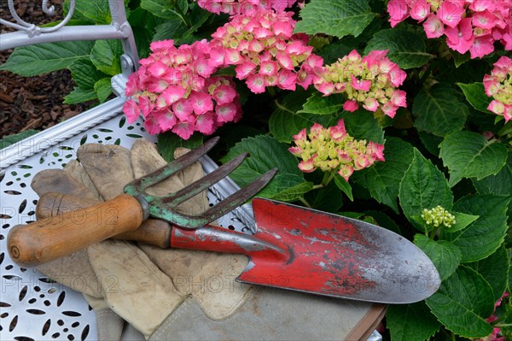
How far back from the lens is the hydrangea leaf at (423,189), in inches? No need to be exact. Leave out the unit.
29
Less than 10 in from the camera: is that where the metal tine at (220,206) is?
nope
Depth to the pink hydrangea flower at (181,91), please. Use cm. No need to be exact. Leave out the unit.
77
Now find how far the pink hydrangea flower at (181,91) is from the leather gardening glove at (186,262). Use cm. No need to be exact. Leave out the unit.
16
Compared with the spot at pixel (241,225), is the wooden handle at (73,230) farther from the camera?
nope
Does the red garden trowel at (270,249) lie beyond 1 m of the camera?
nope
